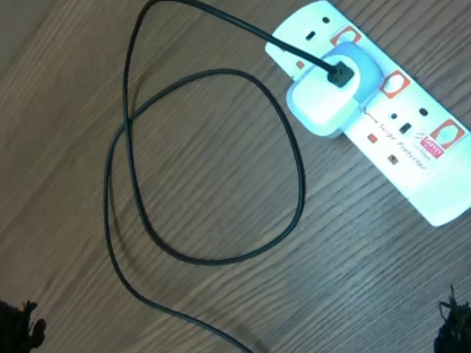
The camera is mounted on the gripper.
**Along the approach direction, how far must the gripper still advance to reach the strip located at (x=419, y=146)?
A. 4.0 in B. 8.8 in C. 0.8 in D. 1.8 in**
B. 8.8 in

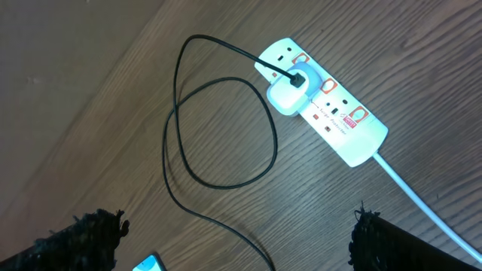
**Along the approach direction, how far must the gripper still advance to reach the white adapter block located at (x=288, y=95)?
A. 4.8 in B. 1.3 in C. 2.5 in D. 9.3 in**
D. 9.3 in

